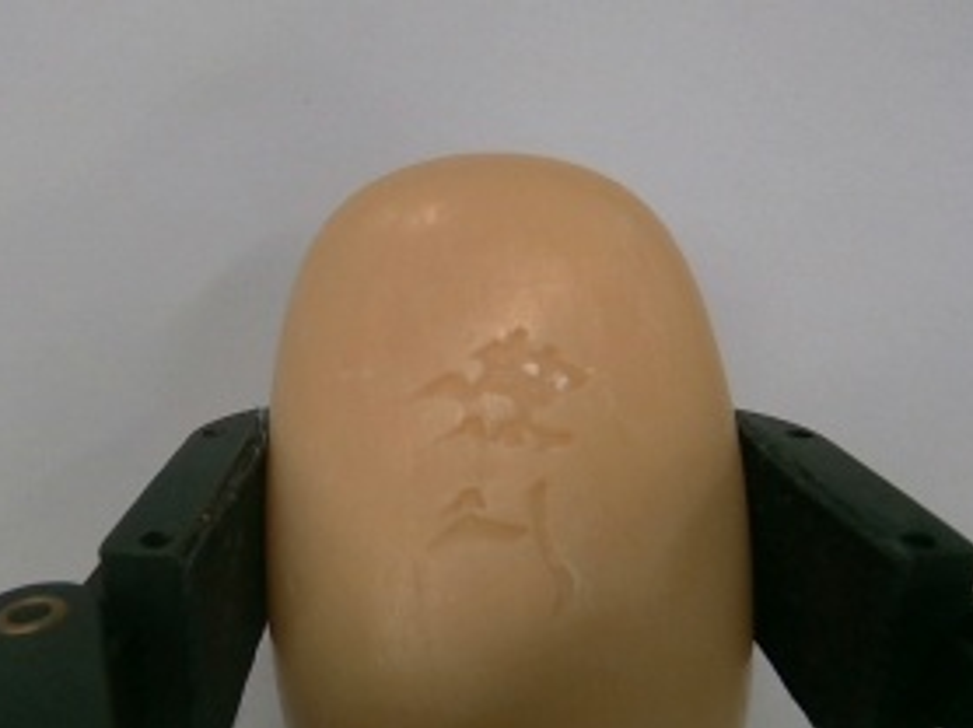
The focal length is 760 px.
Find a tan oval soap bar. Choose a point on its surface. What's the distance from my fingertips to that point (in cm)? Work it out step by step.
Where the fingertips would meet: pixel (481, 470), depth ≈ 11.4 cm
Tan oval soap bar: pixel (512, 568), depth ≈ 7.3 cm
Ahead = object depth - fingertip depth = 7.3 - 11.4 = -4.1 cm
Right of the fingertips ≈ 0.0 cm
Down from the fingertips ≈ 0.7 cm
Distance = sqrt(ahead^2 + right^2 + down^2) = sqrt((-4.1)^2 + 0.0^2 + 0.7^2) = 4.2 cm
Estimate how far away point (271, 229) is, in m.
0.15
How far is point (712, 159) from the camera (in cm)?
15.7
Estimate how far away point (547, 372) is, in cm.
7.7
